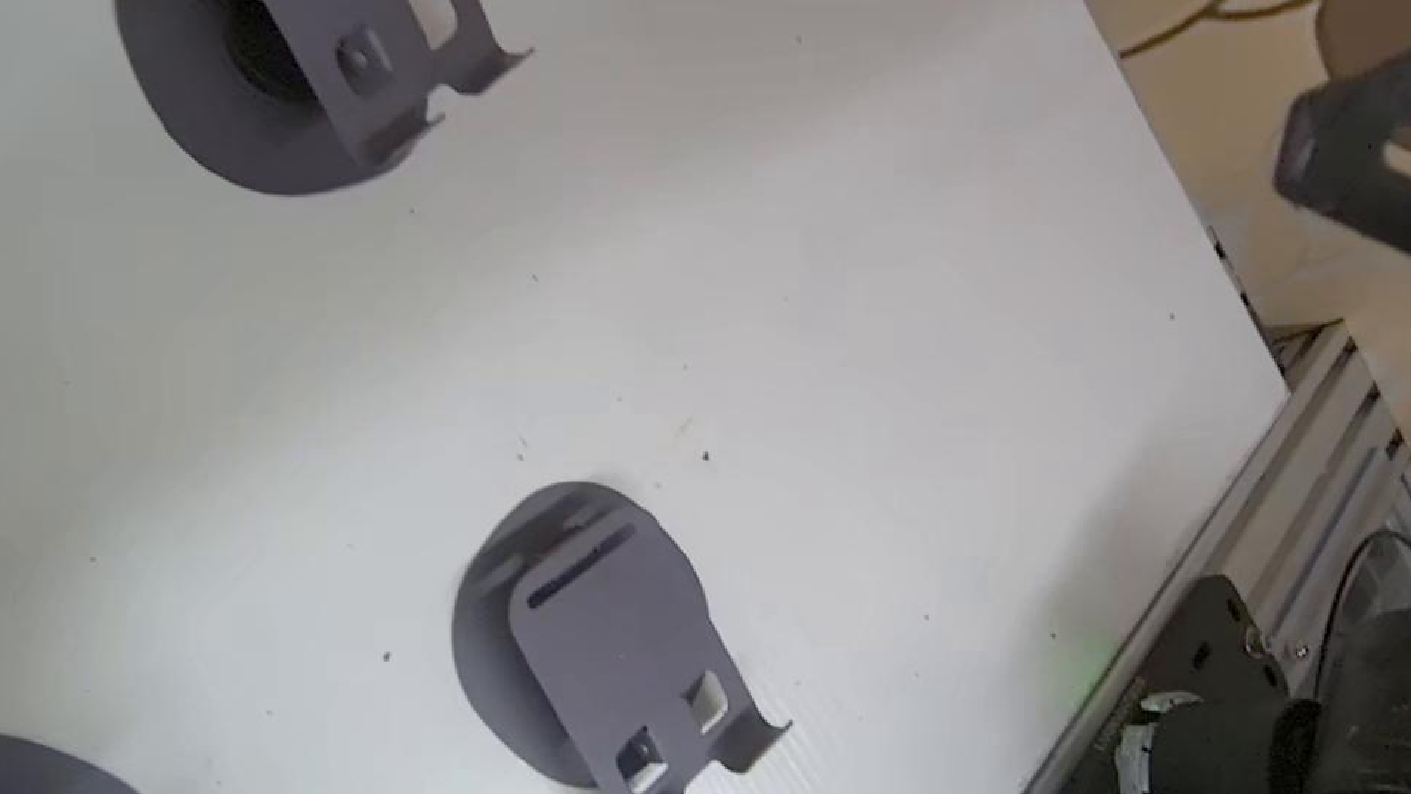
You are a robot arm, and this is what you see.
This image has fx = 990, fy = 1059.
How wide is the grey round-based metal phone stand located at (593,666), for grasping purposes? About 9.1 centimetres across.
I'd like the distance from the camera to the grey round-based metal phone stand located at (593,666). It's roughly 28.6 centimetres from the lens.
